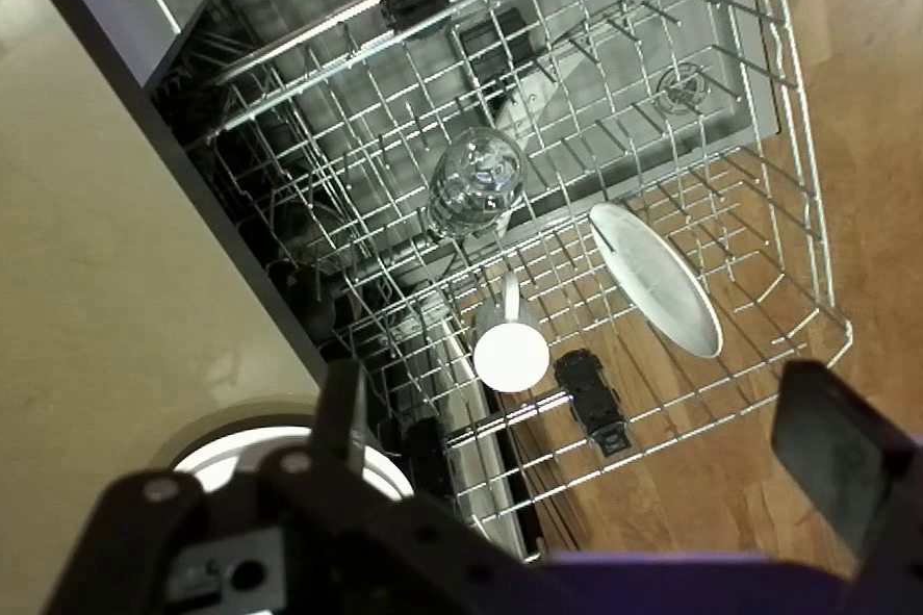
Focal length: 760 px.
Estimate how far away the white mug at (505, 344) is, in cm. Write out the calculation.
True span ≈ 10.6 cm
Edges: (486, 303), (527, 390)
Apparent span = √((527 - 486)² + (390 - 303)²) = 96 px
Distance = focal length · true span / apparent span = 760 · 10.6 / 96 = 83.9 cm
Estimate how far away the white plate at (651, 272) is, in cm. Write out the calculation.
True span ≈ 19.8 cm
Edges: (594, 206), (719, 351)
Apparent span = √((719 - 594)² + (351 - 206)²) = 191 px
Distance = focal length · true span / apparent span = 760 · 19.8 / 191 = 78.8 cm
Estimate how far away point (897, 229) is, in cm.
166.9
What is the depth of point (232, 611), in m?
0.115
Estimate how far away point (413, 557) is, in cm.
8.7
